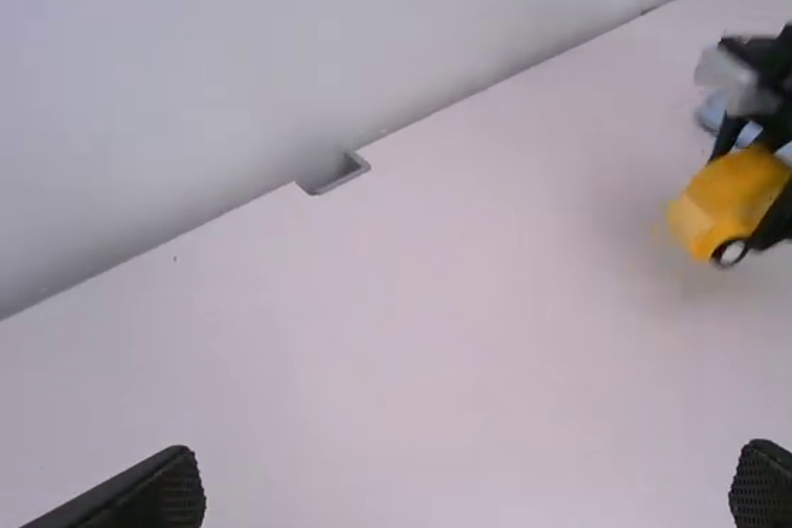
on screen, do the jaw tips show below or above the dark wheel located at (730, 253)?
below
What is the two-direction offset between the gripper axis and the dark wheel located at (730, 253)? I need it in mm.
186 mm to the right and 86 mm down
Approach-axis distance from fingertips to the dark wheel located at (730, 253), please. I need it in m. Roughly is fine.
0.29 m
